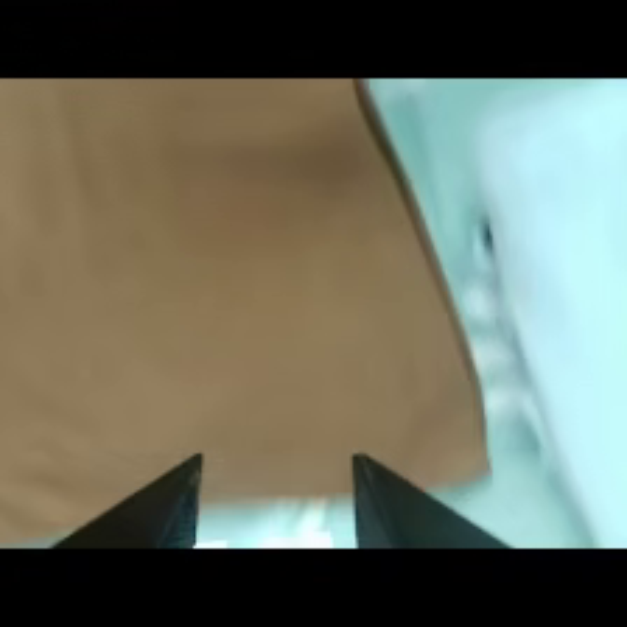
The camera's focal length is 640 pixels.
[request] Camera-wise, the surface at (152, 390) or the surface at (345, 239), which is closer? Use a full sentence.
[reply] Of the two, the surface at (152, 390) and the surface at (345, 239), the one nearest the camera is the surface at (345, 239).
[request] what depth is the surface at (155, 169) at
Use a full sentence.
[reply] The distance between the lens and the surface at (155, 169) is 28.5 centimetres.
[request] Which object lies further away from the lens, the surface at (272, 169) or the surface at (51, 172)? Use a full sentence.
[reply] As for the surface at (272, 169) and the surface at (51, 172), the farther away is the surface at (51, 172).
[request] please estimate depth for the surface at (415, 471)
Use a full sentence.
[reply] The photo places the surface at (415, 471) at a depth of 28.1 centimetres.
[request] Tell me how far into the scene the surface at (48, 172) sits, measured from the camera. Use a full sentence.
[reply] In camera coordinates, the surface at (48, 172) has a depth of 31.0 centimetres.
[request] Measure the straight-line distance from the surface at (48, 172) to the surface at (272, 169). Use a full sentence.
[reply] Taking depth into account, the surface at (48, 172) and the surface at (272, 169) are 11.9 centimetres apart.
